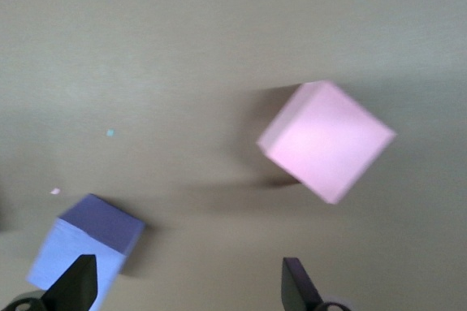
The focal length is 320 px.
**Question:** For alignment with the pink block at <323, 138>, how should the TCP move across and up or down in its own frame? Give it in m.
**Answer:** right by 0.09 m, up by 0.07 m

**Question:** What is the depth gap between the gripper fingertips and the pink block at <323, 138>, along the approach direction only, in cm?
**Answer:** 6 cm

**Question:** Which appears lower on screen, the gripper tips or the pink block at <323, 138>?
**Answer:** the gripper tips

